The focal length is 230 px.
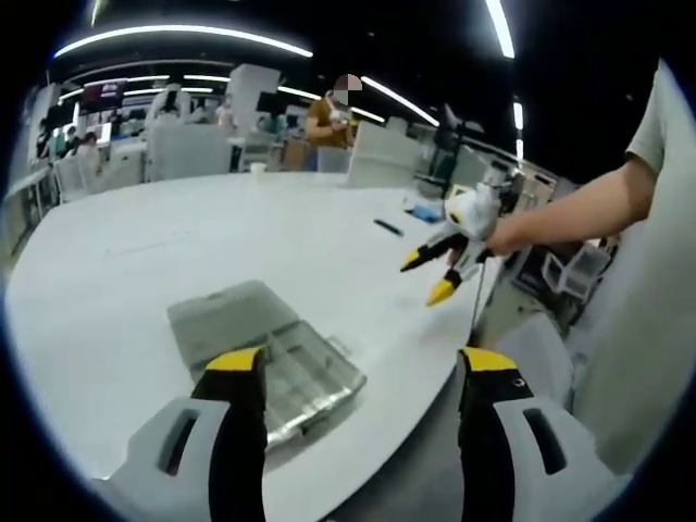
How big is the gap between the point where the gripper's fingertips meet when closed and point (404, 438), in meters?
0.195

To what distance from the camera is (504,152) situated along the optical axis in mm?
4266

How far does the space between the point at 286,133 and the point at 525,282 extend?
4987mm

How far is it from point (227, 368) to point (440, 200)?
5.682 ft

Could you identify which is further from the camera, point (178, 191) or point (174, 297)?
point (178, 191)

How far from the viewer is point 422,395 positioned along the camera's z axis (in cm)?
26.6

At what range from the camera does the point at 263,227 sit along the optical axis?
0.573 m

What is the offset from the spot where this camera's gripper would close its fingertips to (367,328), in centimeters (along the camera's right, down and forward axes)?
(1.7, 7.1, 23.5)

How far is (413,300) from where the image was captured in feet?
1.501

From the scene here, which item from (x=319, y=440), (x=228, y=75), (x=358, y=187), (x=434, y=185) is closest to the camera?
(x=319, y=440)

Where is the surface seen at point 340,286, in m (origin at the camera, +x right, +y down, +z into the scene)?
(-0.032, 0.063, 0.442)

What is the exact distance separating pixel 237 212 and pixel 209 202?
0.137 metres

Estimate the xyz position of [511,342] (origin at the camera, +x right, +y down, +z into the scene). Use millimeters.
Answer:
(218, 126, 258)

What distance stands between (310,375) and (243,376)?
159mm

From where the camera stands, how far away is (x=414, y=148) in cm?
149.0

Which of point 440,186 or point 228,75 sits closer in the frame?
point 440,186

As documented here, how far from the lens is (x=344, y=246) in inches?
23.39

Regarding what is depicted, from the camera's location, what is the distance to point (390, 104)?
450.4cm

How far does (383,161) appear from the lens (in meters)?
1.300

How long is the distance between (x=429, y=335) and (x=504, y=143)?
18.812 feet

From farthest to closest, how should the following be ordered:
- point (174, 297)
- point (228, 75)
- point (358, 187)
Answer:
1. point (228, 75)
2. point (358, 187)
3. point (174, 297)

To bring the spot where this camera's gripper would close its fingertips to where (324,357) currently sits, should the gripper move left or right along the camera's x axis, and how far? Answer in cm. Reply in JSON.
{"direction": "left", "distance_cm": 3.5}

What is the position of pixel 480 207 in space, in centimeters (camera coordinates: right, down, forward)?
(18.1, -6.8, 30.4)

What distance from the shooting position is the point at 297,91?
4180mm

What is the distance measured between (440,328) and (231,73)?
18.800 ft

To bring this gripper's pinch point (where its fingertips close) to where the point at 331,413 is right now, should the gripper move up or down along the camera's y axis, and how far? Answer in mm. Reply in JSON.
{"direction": "down", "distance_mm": 135}

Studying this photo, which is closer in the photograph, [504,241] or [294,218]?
[504,241]
